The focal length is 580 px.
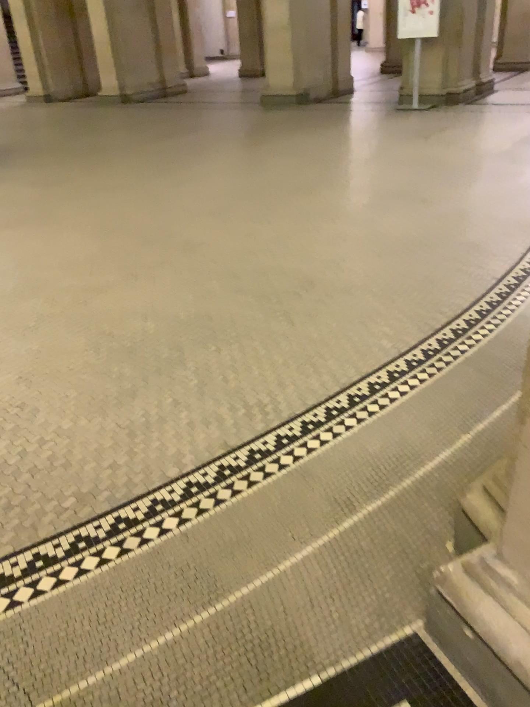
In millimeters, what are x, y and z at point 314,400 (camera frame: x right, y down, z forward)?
(198, 213, 2279)

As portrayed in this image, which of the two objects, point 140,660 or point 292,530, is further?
point 292,530

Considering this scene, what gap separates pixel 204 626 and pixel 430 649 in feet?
1.78

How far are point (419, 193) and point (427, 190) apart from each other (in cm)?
10

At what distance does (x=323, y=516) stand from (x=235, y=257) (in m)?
2.34

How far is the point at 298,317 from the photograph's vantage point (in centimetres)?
295

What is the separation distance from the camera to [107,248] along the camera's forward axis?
162 inches

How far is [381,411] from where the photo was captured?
2199 mm

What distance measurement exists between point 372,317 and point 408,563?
150cm

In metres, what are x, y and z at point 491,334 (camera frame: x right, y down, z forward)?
(1.03, -0.05, 2.65)

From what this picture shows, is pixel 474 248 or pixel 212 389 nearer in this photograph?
pixel 212 389

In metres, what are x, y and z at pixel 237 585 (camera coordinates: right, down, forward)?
(-0.07, 0.64, 1.55)

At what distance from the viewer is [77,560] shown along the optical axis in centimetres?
166

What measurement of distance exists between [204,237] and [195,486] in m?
2.59

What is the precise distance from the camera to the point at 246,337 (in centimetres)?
280

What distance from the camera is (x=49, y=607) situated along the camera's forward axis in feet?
5.03

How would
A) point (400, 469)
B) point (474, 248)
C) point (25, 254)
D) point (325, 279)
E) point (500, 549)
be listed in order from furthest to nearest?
point (25, 254), point (474, 248), point (325, 279), point (400, 469), point (500, 549)

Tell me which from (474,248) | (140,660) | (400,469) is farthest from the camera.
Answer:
(474,248)

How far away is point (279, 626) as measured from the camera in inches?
56.6

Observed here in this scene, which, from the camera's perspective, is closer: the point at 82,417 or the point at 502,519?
the point at 502,519

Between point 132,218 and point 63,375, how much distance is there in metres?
2.40

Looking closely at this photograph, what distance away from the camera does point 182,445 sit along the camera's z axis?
2.10 metres

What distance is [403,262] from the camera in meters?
3.50
